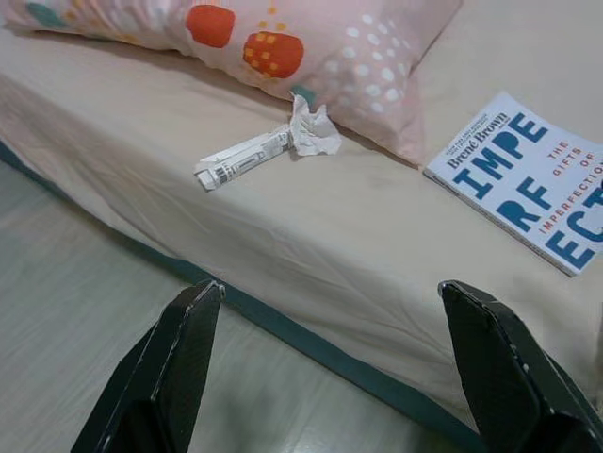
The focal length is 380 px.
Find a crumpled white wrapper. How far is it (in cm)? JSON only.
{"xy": [316, 134], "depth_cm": 49.0}
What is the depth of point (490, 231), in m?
0.436
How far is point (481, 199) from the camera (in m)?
0.454
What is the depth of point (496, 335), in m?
0.082
